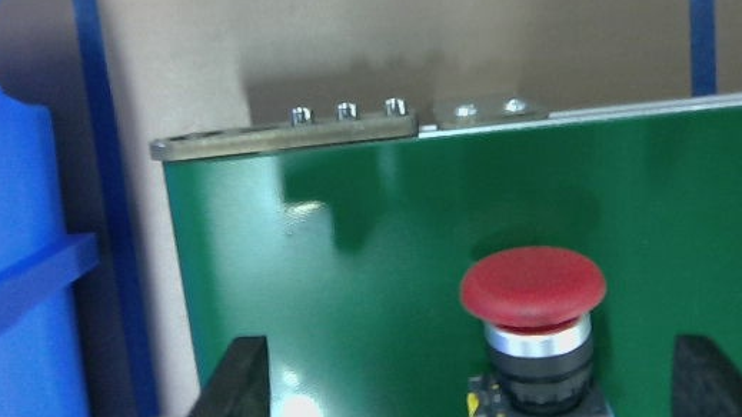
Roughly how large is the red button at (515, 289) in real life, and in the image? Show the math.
Actual span ≈ 4.3 cm
Edges: (461, 289), (605, 289)
Span in the image = 605 − 461 = 144 px
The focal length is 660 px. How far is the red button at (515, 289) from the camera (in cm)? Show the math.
Distance = focal length × actual span ÷ span in the image = 660 × 4.3 ÷ 144 = 19.7 cm
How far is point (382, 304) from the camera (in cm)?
20.5
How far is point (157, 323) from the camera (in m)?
0.277
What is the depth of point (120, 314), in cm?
27.7
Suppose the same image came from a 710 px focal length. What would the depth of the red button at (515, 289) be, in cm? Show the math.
Distance = focal length × actual span ÷ span in the image = 710 × 4.3 ÷ 144 = 21.2 cm
